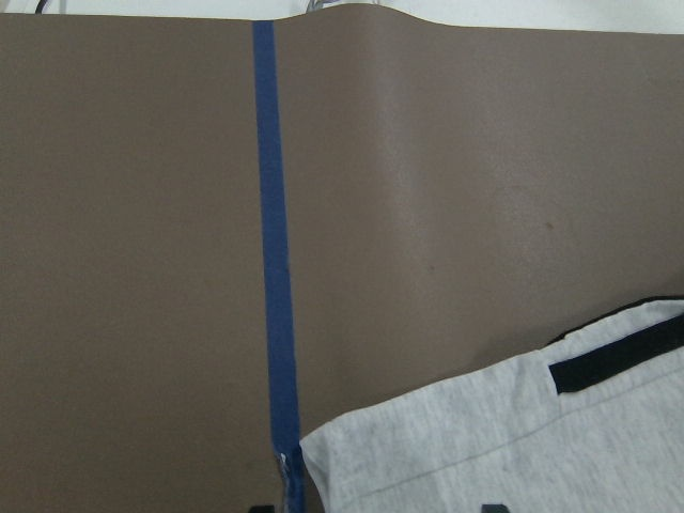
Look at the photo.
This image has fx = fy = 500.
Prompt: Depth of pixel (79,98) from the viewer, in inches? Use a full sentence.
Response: Along the camera's viewing axis, pixel (79,98) is 8.5in out.

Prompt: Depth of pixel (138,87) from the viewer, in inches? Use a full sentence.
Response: Along the camera's viewing axis, pixel (138,87) is 8.7in out.

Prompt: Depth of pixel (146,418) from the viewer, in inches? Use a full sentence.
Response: Along the camera's viewing axis, pixel (146,418) is 6.8in out.

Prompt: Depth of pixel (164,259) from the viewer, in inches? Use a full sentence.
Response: Along the camera's viewing axis, pixel (164,259) is 7.6in out.

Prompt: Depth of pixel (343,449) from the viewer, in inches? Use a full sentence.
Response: Along the camera's viewing axis, pixel (343,449) is 6.6in out.

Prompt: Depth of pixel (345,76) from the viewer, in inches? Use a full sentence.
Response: Along the camera's viewing axis, pixel (345,76) is 9.4in out.

